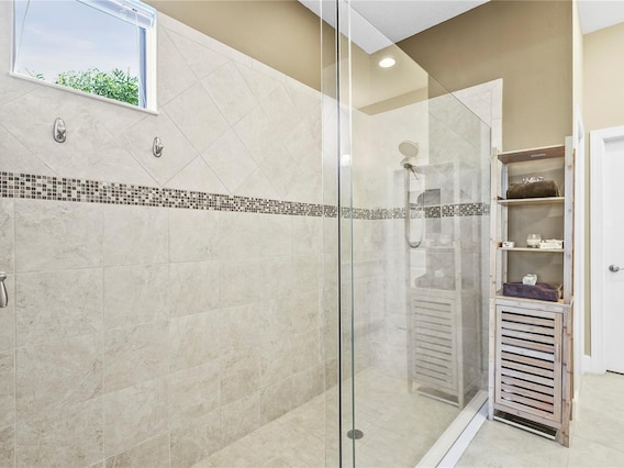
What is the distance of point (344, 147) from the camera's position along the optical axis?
105cm

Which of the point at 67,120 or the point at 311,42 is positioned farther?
the point at 311,42

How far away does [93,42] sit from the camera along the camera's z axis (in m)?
1.50

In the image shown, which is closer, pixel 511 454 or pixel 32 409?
pixel 32 409

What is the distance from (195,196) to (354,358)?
1.09 meters

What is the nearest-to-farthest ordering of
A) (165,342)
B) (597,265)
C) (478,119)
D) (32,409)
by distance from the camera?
(32,409)
(165,342)
(478,119)
(597,265)

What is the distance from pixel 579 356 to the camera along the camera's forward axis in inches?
92.3

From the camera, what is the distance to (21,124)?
4.06ft

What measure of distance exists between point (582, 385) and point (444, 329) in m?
1.62

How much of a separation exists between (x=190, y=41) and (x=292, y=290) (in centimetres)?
144

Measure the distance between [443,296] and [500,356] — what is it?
0.67 meters

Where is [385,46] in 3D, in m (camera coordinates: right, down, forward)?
(0.27, -0.68, 1.28)

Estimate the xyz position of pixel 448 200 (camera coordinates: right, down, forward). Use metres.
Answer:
(0.70, -0.17, 1.78)

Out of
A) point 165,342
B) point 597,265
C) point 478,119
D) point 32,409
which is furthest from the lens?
point 597,265

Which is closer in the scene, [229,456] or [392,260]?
[392,260]

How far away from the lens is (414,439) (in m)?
1.49

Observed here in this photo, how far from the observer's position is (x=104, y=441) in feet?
4.64

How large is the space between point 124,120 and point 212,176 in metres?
0.45

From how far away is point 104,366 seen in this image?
1418 mm

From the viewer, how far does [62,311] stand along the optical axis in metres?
1.32

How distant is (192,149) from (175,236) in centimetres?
42

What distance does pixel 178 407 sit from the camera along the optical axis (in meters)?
1.65

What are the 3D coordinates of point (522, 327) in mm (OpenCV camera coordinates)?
(1175, 524, 1934)
